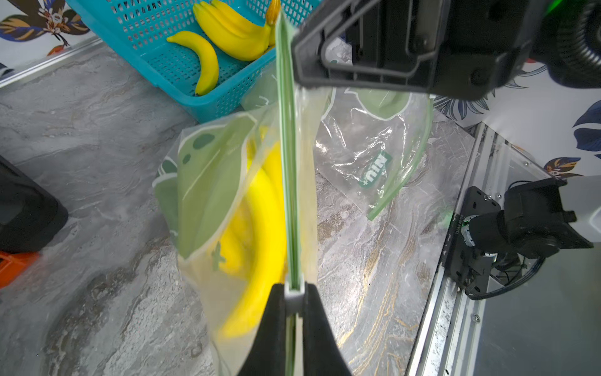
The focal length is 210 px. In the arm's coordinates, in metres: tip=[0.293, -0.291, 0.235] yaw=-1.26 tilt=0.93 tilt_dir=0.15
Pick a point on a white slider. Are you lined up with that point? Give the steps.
White slider: at (294, 296)
Going straight down, the gripper lands at: (296, 296)
Offset right in the image ≈ -0.004 m
Offset up in the image ≈ 0.001 m
Image right, in the arm's axes = (cos(yaw), sin(yaw)) = (cos(-1.26), sin(-1.26)) = (0.306, -0.952)
Image up, in the arm's axes = (-sin(yaw), cos(yaw)) = (0.952, 0.306)
Move = offset right × image right + offset up × image up = -0.004 × (0.306, -0.952) + 0.001 × (0.952, 0.306) = (0.000, 0.004) m
New position = tip + move = (0.293, -0.291) + (0.000, 0.004) = (0.293, -0.287) m
Distance to move = √(0.000² + 0.004²) = 0.004 m
Lined up (within 0.02 m)? 0.004 < 0.02, so yes
